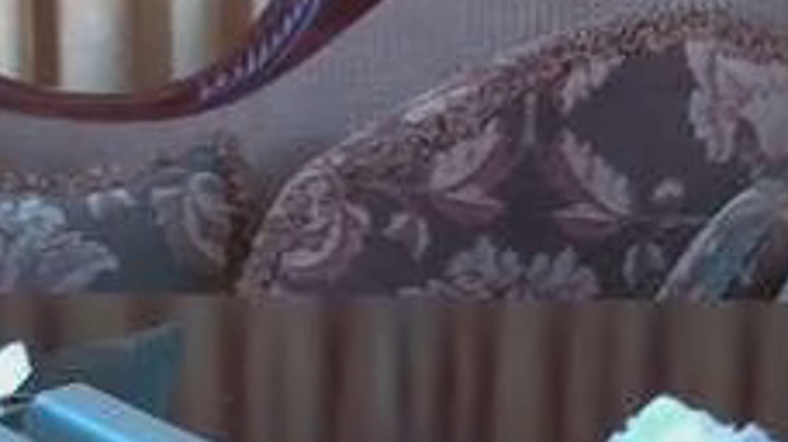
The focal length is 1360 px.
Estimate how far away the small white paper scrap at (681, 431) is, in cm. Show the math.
Physical size ≈ 6.3 cm
Opposite edges: (613, 431), (765, 431)
Size in pixels = 765 - 613 = 152 px
Distance = focal length × physical size / size in pixels = 1360 × 6.3 / 152 = 56.4 cm
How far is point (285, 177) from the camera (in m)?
1.817
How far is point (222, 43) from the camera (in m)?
2.500
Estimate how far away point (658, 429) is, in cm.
55.4
